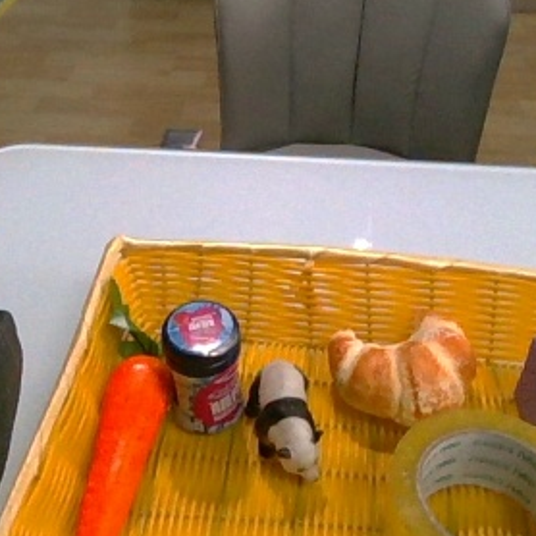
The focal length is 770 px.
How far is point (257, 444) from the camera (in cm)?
48.9
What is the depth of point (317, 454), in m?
0.45
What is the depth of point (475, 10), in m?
0.99
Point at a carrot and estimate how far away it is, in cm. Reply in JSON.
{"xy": [139, 392], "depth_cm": 47.2}
